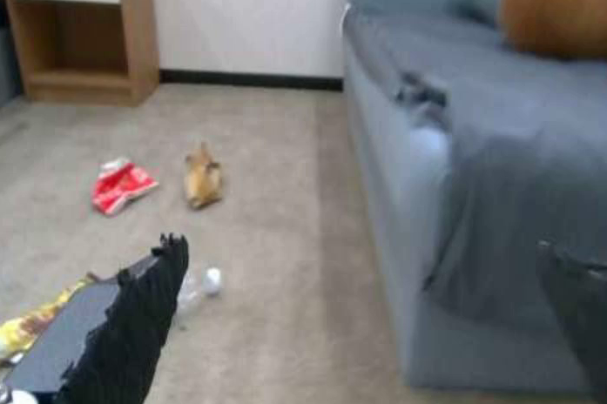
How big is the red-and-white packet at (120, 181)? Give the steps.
True size ≈ 14.4 cm
Opposite edges: (92, 200), (141, 168)
Size in pixels = √((141 - 92)² + (200 - 168)²) = 59 px
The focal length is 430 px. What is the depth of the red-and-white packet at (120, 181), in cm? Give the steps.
Depth = focal length × true size / size in pixels = 430 × 14.4 / 59 = 104.9 cm
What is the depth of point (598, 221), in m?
0.47
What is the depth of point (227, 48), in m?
1.84
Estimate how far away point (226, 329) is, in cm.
71.0
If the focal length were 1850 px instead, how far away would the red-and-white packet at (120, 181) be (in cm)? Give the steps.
Depth = focal length × true size / size in pixels = 1850 × 14.4 / 59 = 451.5 cm
